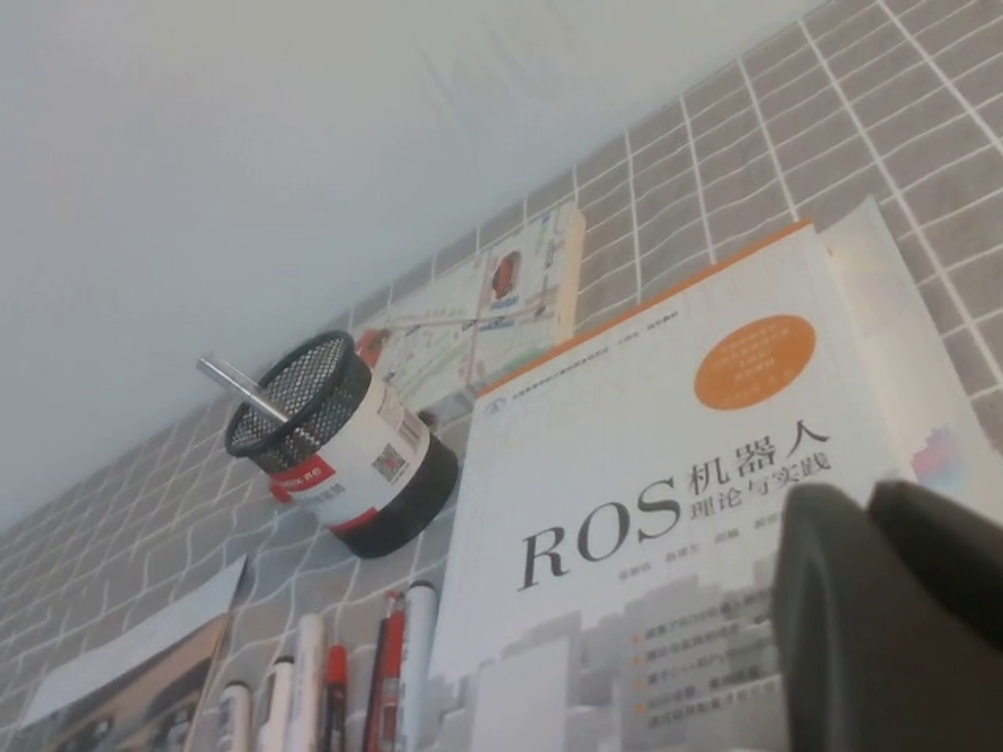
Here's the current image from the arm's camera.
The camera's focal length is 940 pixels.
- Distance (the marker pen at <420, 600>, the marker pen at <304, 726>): 7.7 cm.
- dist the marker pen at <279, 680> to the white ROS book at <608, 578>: 21.8 cm.
